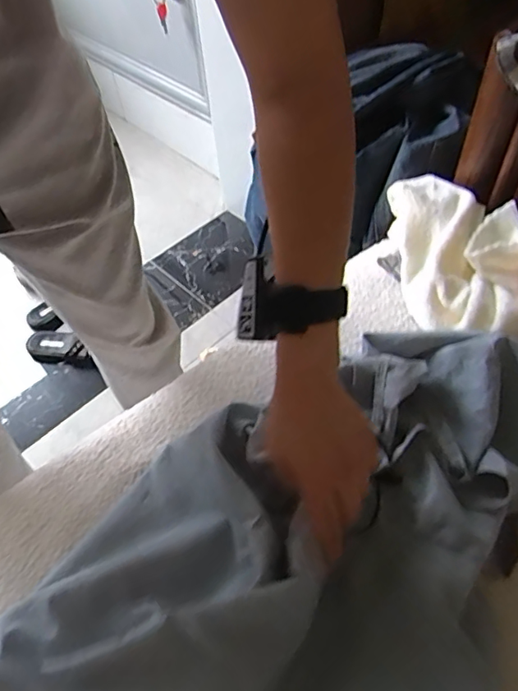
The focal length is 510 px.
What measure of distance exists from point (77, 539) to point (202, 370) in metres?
0.223

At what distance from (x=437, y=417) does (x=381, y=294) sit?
0.233 metres

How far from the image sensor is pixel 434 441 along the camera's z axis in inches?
18.22

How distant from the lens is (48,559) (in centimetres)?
48.9

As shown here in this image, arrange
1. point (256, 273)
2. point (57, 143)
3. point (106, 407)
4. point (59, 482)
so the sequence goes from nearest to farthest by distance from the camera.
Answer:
1. point (256, 273)
2. point (57, 143)
3. point (59, 482)
4. point (106, 407)

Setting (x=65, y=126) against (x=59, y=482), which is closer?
(x=65, y=126)

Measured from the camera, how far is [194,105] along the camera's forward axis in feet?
4.771

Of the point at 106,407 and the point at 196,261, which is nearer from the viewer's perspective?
the point at 106,407

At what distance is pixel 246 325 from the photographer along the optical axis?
0.420m

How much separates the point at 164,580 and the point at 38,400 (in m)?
0.820

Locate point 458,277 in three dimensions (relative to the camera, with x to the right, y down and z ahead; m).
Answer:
(0.229, -0.079, 0.589)

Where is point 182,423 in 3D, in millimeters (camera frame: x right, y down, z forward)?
(-84, 86, 571)

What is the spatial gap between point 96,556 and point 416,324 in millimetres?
418

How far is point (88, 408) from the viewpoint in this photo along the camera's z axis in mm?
1114

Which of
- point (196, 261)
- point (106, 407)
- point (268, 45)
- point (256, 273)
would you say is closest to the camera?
point (268, 45)

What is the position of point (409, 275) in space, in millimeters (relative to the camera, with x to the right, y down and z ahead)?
(190, -89, 648)

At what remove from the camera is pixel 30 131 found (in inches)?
17.76

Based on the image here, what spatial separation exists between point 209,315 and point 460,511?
0.889 m

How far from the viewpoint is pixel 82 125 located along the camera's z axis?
498mm

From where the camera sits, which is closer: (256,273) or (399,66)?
(256,273)

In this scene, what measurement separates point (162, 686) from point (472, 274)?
0.500m

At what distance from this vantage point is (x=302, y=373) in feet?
1.252

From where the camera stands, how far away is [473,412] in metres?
0.484
